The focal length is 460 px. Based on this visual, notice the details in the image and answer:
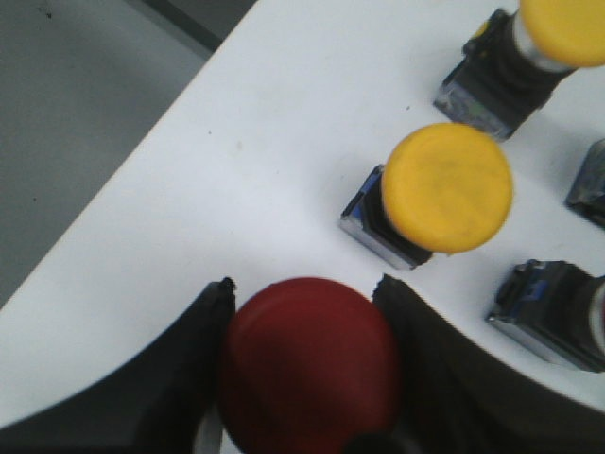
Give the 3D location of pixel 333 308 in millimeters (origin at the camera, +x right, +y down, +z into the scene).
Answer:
(6, 22, 101)

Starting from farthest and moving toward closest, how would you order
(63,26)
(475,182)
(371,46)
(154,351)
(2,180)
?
1. (63,26)
2. (2,180)
3. (371,46)
4. (475,182)
5. (154,351)

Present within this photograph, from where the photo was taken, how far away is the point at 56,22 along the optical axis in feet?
3.322

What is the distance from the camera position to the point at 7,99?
0.982m

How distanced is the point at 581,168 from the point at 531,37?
9.7 centimetres

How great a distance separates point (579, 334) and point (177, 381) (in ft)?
0.448

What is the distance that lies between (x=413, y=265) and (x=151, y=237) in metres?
0.110

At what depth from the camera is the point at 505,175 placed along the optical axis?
0.135 m

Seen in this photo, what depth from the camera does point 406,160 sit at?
134mm

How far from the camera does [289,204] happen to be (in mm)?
206

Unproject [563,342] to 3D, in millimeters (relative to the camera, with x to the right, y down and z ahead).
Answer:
(93, 49, 167)

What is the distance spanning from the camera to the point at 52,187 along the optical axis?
95.0 centimetres

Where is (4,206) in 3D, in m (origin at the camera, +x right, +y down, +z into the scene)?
(-0.600, 0.001, 0.938)

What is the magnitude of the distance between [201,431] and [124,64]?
1.042 m

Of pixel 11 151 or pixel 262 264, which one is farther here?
pixel 11 151

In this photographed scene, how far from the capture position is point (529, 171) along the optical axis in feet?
0.708

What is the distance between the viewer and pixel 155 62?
39.66 inches

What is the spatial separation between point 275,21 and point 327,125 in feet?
0.183

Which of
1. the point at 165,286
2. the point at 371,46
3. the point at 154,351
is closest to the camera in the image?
the point at 154,351

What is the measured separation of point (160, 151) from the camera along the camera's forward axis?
8.08 inches

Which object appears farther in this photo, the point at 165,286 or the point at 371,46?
the point at 371,46

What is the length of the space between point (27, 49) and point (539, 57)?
111.9 centimetres

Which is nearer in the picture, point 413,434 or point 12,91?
point 413,434
